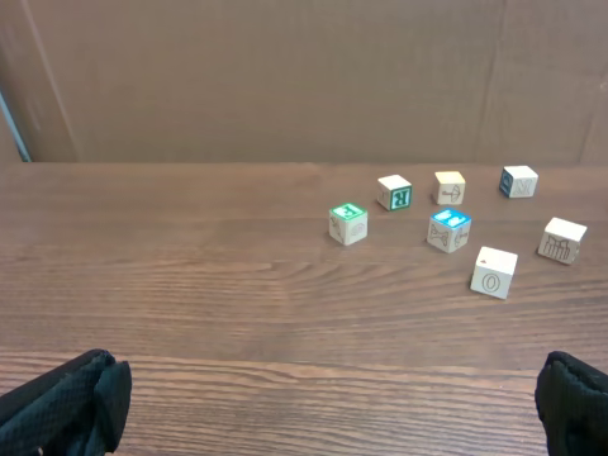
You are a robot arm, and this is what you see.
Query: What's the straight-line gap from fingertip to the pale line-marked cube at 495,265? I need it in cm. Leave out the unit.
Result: 29.1
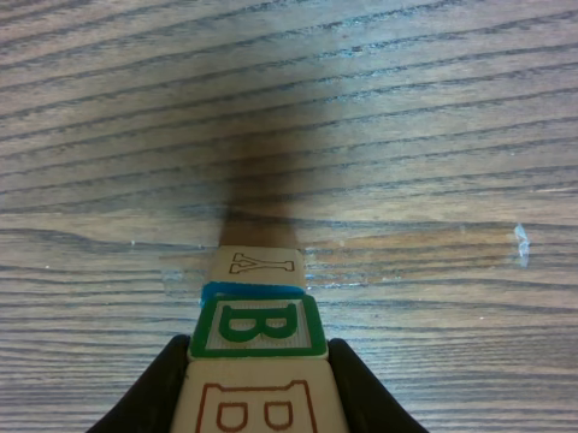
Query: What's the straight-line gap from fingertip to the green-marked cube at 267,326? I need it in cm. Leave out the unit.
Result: 0.9
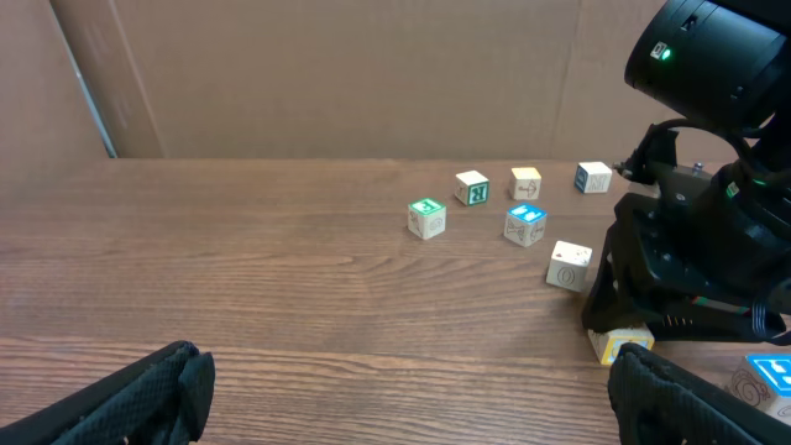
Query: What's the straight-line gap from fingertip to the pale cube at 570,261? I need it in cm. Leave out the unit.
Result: 28.8
